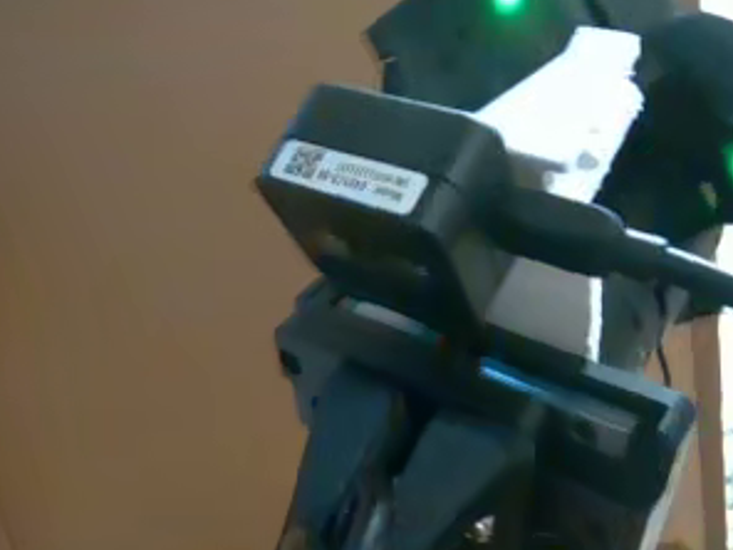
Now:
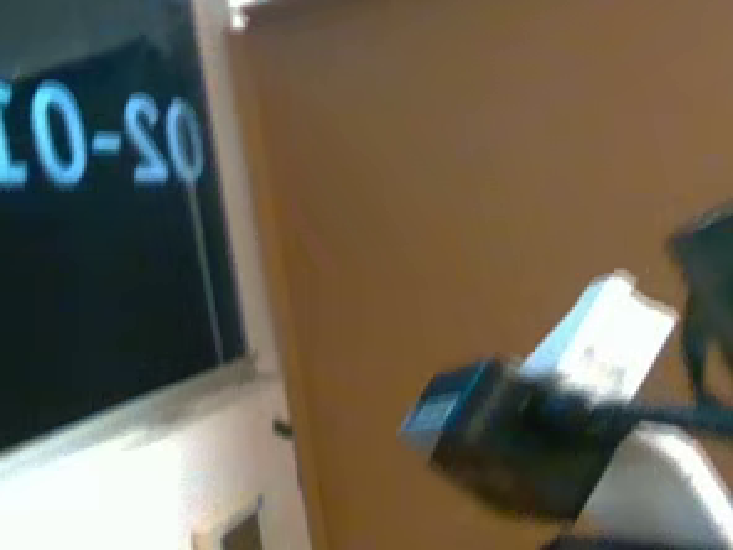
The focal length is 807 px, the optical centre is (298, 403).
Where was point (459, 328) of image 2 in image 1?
[106, 301]
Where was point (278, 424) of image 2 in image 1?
out of view
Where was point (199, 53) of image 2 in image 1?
out of view
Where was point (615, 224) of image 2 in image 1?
[235, 183]
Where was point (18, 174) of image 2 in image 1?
out of view
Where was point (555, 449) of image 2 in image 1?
moved
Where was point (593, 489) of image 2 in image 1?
moved
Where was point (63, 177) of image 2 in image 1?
out of view
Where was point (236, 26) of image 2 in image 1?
out of view
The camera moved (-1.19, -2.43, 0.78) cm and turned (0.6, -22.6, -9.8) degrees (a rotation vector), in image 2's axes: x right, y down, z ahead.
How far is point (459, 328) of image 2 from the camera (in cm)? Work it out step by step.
Match in image 1: (106, 301)
Lens distortion: small
Without the rotation = (106, 301) rotated by (-0.6, 22.6, 9.8) degrees = (447, 307)
Shift in y = 307 - 328 = -21 px
Pixels from centre = 307 - 403 = -96 px
Depth = (focal length × move down - pixels from centre × move ahead) / shift = (807 × (-2.43) - (-96) × 0.78) / (-21) = (-1961.01 - (-74.88)) / (-21) = -1886.13 / (-21) = 89.8 cm
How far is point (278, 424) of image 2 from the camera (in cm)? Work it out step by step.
Match in image 1: out of view, so can't triangulate
Depth by eye ≈ 99.0 cm
